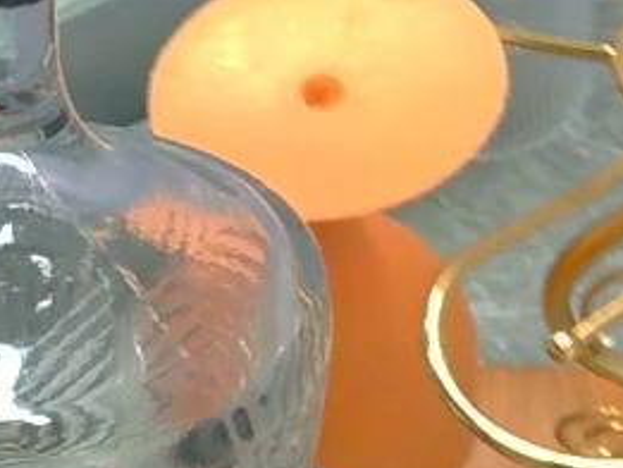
Question: How far away from the viewer does the surface at (318, 106) sit? Give it in inches. Reply in plain English.
Answer: 9.7 inches or so.

Question: i need the depth for the surface at (373, 118)
Give it in inches. Reply in plain English.
Answer: It's about 9.1 inches away.

Question: At what distance from the camera does the surface at (469, 423) appear? Give it in inches. Reply in plain English.
Answer: About 7.4 inches from the camera.

Question: Which lies at a shorter distance from the camera: the surface at (232, 87) or the surface at (597, 108)? Reply in plain English.
Answer: Closer: the surface at (232, 87)

Question: How far does the surface at (373, 91) sit from the surface at (399, 144)? Give it in inches. Reply in plain English.
Answer: roughly 0.6 inches

Question: Could you check if the surface at (399, 144) is closer to the camera than 6 inches?
Answer: no

